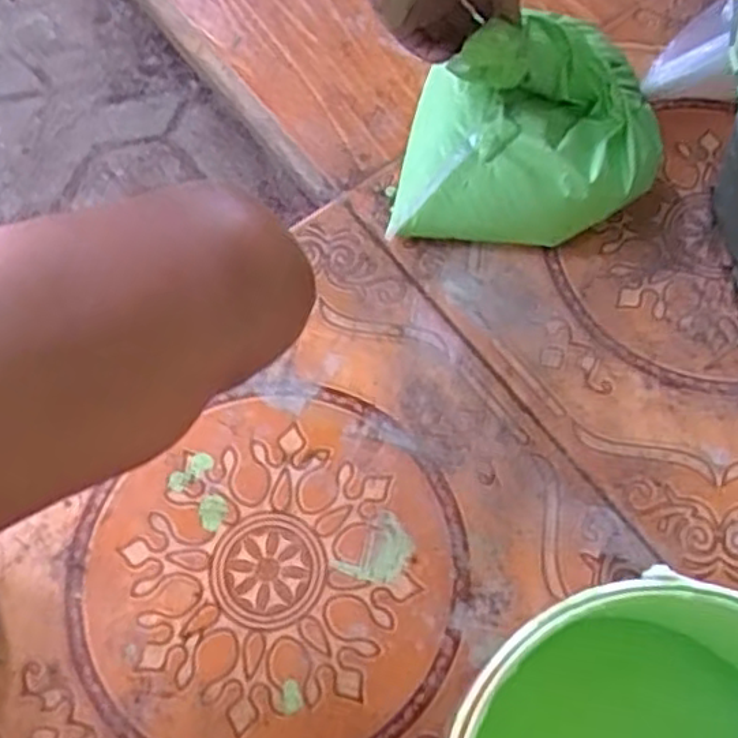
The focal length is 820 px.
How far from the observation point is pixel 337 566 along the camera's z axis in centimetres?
52.3

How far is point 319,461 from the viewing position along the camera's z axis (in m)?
0.549

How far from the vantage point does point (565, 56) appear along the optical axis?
0.563 m

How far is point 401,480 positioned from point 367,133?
28.6 centimetres

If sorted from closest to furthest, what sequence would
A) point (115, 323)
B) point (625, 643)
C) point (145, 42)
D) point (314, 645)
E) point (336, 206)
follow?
1. point (115, 323)
2. point (625, 643)
3. point (314, 645)
4. point (336, 206)
5. point (145, 42)

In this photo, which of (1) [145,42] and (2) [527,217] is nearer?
(2) [527,217]

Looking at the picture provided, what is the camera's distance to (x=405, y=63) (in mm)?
666

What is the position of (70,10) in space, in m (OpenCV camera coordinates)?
(-0.270, -0.324, 0.753)

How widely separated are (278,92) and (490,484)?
364 mm

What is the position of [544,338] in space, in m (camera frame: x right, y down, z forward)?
(0.126, -0.021, 0.580)

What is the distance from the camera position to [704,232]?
609 mm

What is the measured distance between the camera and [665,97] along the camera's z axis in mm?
645

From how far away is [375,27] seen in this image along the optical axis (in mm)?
689

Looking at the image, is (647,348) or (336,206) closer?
(647,348)

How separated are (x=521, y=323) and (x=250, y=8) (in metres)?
0.367

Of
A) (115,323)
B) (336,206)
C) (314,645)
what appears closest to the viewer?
(115,323)

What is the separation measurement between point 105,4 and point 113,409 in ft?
1.835

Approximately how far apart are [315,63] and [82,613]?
0.461 m

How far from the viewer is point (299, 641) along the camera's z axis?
50.5 cm

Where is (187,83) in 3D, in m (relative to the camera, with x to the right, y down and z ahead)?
(-0.156, -0.245, 0.713)

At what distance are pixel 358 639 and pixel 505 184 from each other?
0.326m

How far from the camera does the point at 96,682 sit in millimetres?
501

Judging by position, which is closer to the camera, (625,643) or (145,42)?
(625,643)
